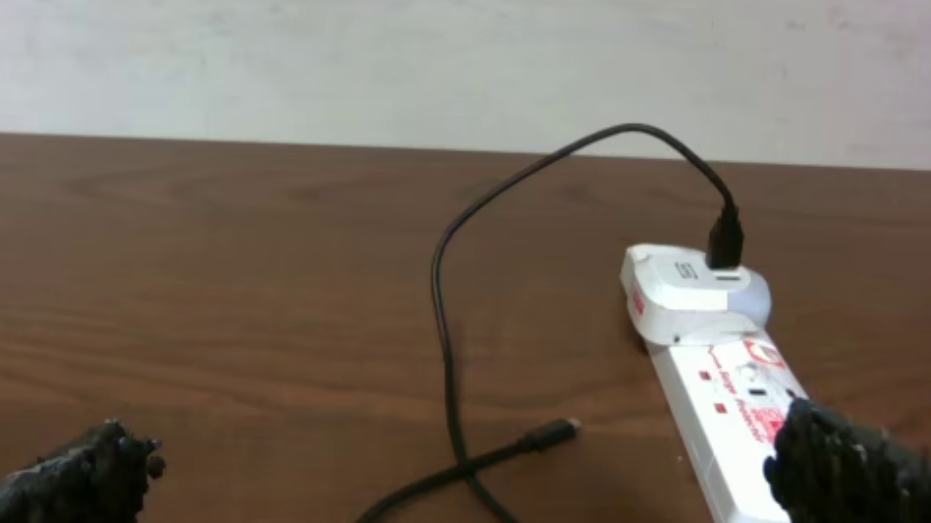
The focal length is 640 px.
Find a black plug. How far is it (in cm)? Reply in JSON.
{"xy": [726, 243], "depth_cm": 33.7}
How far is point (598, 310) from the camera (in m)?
0.397
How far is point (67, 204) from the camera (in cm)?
50.0
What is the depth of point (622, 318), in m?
0.391
